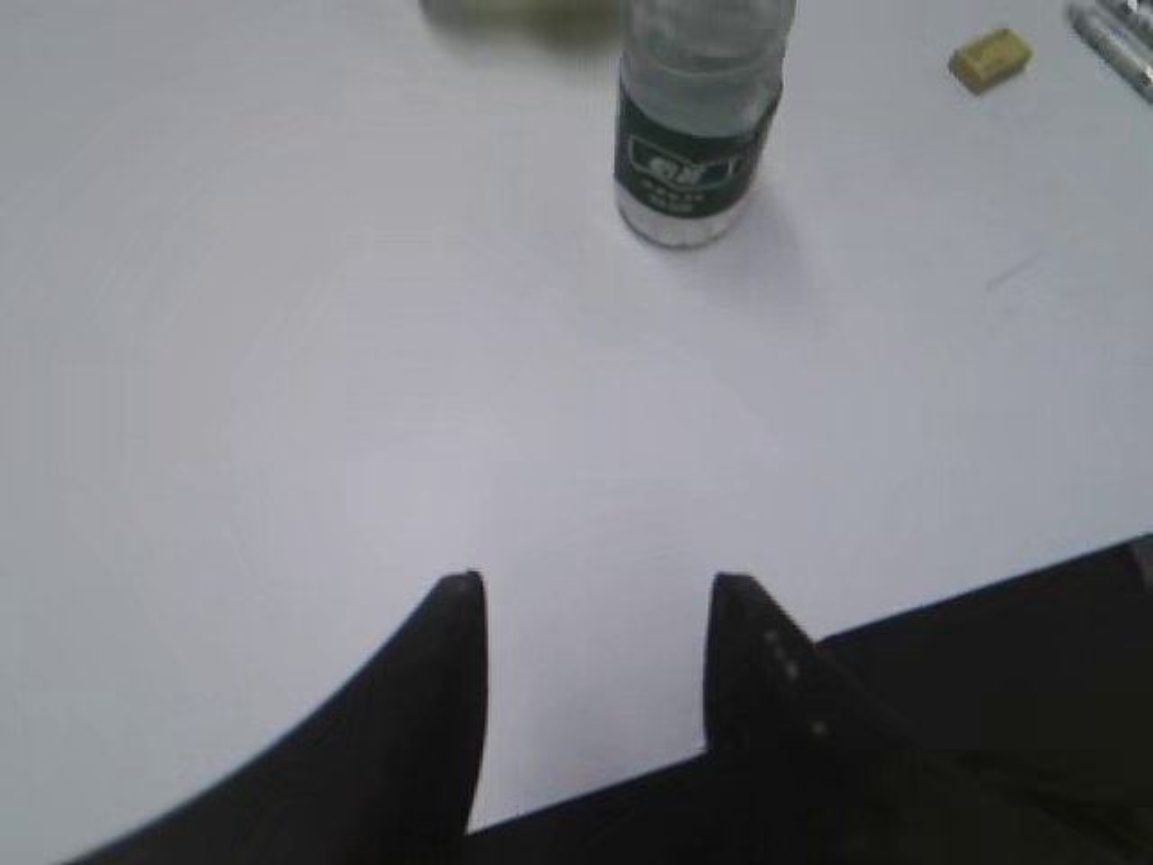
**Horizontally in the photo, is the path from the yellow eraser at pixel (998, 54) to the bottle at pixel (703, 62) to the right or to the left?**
left

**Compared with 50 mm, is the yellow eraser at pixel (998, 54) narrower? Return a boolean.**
true

